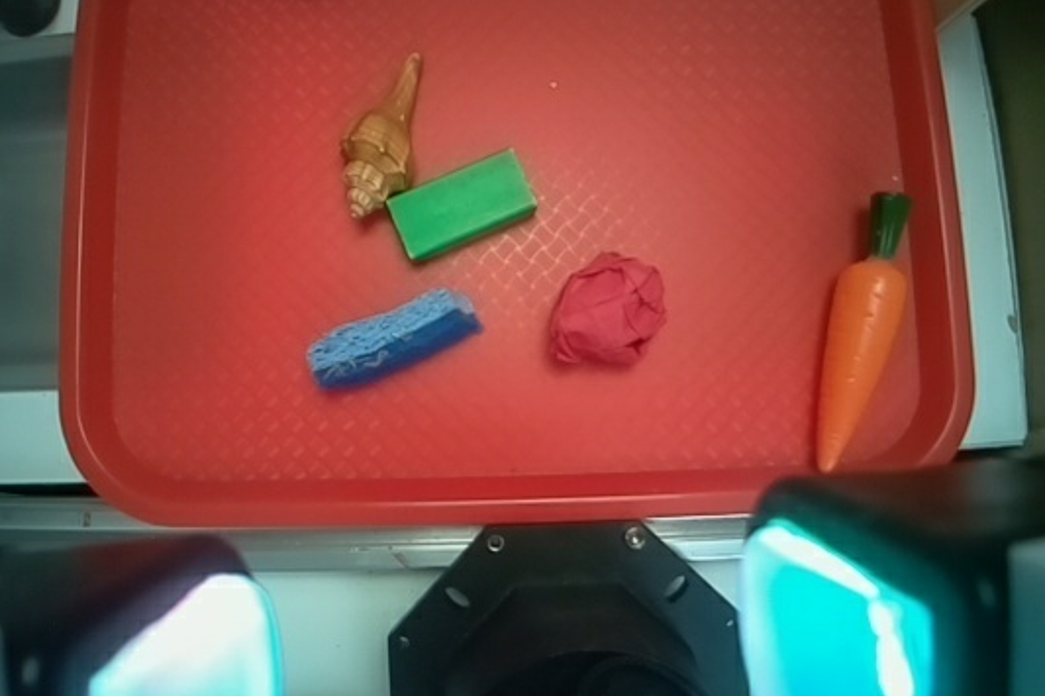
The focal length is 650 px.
Compute the position of the crumpled red ball relative to the camera in centimeters. Axis convention: x right, y down, z forward. [3.5, -1.4, 25.8]
Roughly where is the carrot relative to the camera, in centimeters? Use x right, y down, z forward for the axes and give x, y, z. [14.9, -0.3, 27.5]
x, y, z in centimeters of the brown shell relative to the camera (x right, y down, z forward)? [-5.5, -8.6, 27.3]
Could you estimate the x, y, z coordinates of the blue sponge relative to the camera? I'd like them in centimeters, and the axes are x right, y down, z forward. [-5.0, -0.3, 26.6]
